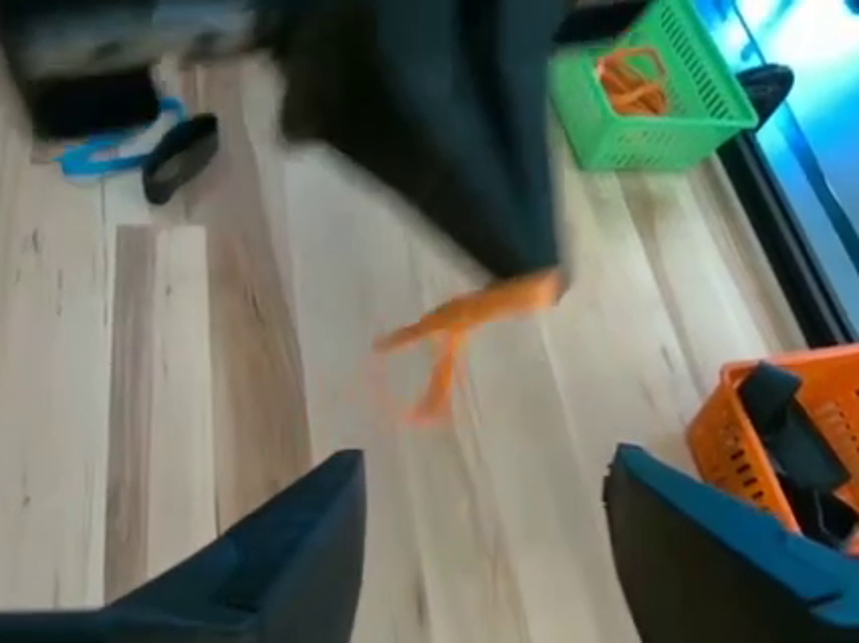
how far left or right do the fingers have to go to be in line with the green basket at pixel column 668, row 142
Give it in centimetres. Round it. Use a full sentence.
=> To be in line with the green basket at pixel column 668, row 142, the fingertips should slide 14 centimetres to the right.
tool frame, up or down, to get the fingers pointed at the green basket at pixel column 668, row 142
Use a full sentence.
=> In the gripper's own frame, pointing straight at the green basket at pixel column 668, row 142 requires the gripper to move up.
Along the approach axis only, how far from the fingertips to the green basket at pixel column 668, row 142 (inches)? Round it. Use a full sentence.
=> Along the tool axis, the green basket at pixel column 668, row 142 sits beyond the tool tip by 14 inches.
